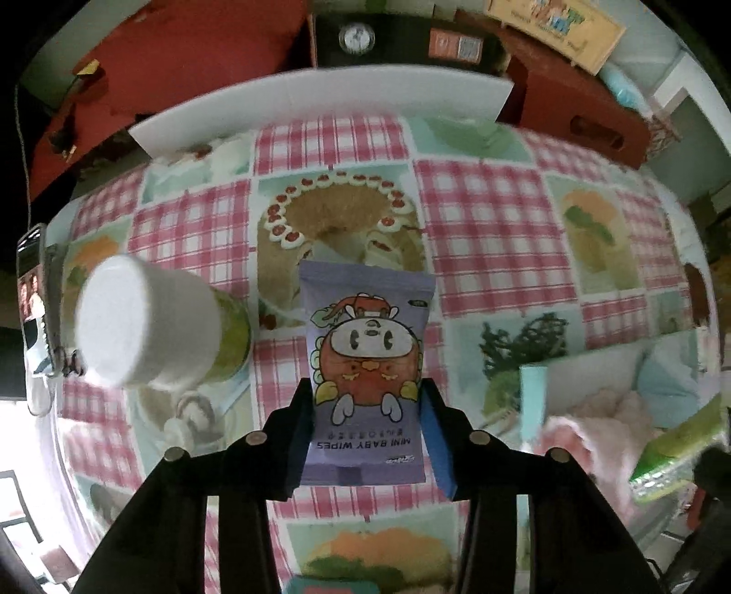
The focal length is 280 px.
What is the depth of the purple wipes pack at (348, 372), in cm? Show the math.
Real span ~ 4.4 cm
Edges: (309, 372), (420, 372)
Apparent span = 420 - 309 = 111 px
Depth = focal length * real span / apparent span = 280 * 4.4 / 111 = 11.1 cm
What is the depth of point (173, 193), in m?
0.181
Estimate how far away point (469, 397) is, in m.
0.163
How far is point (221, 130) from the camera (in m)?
0.210
